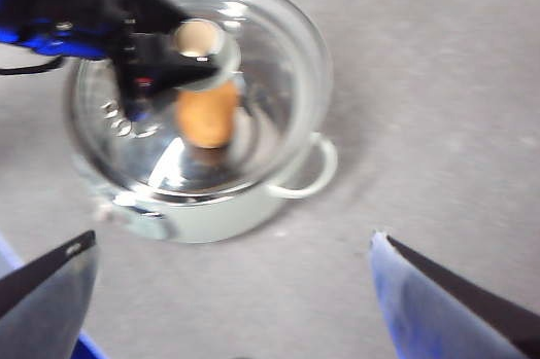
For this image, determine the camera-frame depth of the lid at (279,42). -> 46.4 cm
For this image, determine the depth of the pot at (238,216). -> 44.3 cm
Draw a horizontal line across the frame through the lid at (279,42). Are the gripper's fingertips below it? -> yes
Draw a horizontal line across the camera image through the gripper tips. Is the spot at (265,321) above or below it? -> below
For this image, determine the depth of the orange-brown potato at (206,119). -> 46.9 cm
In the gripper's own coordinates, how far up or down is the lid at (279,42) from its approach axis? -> 0.8 cm up
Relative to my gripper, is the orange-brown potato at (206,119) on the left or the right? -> left
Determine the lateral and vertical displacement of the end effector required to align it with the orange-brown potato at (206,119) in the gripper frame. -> 2.9 cm left; 6.6 cm down
